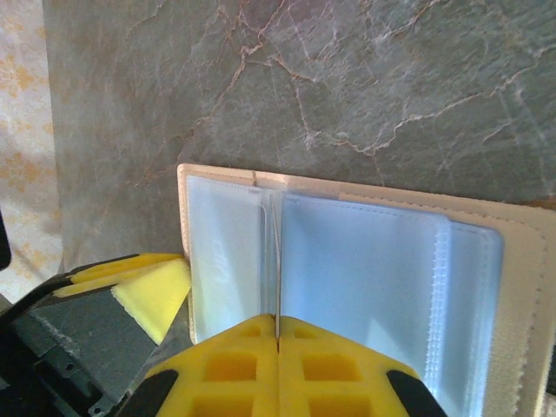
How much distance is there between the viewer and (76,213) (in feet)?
1.32

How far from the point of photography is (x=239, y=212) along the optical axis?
14.9 cm

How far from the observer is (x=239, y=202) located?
0.15m

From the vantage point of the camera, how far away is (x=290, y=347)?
0.239 ft

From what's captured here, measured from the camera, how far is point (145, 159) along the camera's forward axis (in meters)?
0.23

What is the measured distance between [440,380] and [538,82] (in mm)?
77

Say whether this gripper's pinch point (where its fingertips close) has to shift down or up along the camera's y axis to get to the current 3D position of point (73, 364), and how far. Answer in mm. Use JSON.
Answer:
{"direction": "down", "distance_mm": 37}

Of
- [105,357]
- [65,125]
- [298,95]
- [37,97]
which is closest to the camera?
[298,95]

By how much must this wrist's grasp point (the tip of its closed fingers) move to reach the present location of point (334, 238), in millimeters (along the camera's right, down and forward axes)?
(17, -24, 19)

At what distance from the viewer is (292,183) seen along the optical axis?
0.422 feet

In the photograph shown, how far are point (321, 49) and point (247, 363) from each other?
3.86 inches

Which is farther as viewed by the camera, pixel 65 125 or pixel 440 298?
pixel 65 125

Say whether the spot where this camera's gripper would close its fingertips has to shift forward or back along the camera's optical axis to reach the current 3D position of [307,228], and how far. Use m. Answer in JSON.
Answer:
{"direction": "forward", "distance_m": 0.027}

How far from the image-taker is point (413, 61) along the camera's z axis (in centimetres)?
9.1

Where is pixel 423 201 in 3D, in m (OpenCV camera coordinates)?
(0.039, -0.001, 0.092)

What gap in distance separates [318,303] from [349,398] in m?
0.06

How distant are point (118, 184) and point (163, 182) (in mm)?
89

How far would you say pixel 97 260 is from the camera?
35.2cm

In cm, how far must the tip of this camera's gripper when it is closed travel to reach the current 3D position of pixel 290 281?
3.7

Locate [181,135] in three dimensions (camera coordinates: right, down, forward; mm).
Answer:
(-57, -40, 192)

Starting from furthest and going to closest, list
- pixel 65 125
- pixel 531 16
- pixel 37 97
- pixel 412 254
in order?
pixel 37 97 > pixel 65 125 > pixel 412 254 > pixel 531 16

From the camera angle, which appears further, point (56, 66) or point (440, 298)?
point (56, 66)

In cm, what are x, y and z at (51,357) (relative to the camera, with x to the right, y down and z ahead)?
(-10.4, 6.9, 15.2)

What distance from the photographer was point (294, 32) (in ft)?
0.40

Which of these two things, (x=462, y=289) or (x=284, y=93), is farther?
(x=284, y=93)

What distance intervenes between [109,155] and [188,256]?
156 mm

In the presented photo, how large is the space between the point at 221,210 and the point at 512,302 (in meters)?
0.12
